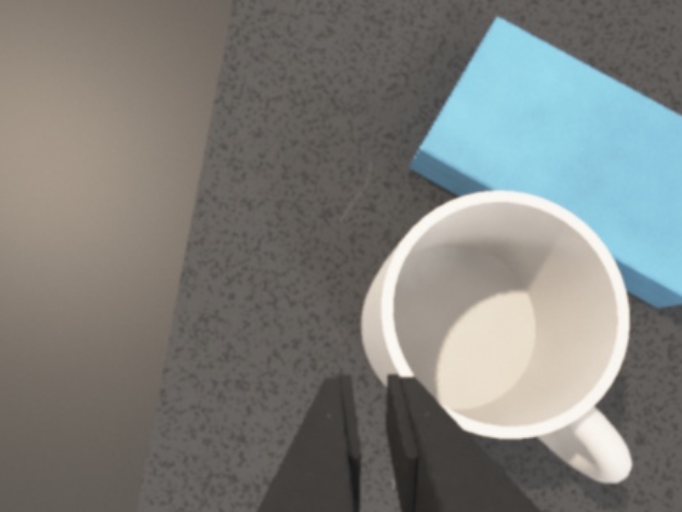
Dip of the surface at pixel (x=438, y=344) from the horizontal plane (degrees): 0°
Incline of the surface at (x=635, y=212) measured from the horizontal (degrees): 0°
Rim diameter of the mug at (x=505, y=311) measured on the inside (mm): 64 millimeters
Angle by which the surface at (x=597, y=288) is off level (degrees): 90°
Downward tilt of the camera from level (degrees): 78°
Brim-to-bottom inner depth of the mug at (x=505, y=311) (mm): 56 millimeters
